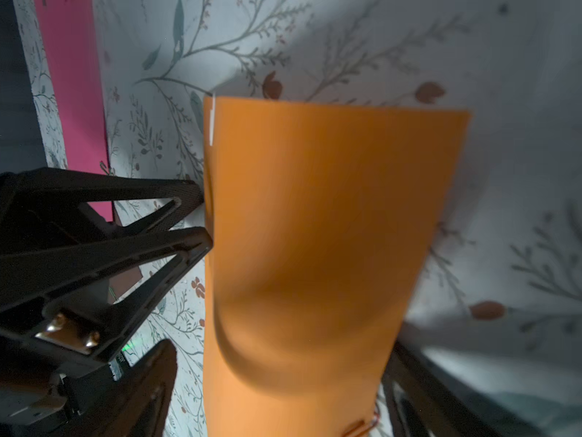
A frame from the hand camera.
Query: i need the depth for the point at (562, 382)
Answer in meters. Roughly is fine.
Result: 0.07 m.
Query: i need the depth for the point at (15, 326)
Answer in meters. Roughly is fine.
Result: 0.10 m.
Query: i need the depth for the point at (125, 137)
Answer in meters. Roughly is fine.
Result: 0.20 m.
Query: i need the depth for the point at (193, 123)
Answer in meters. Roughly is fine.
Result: 0.14 m.
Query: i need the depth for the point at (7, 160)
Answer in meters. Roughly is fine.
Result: 0.41 m.
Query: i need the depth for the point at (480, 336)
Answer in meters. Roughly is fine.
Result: 0.08 m.
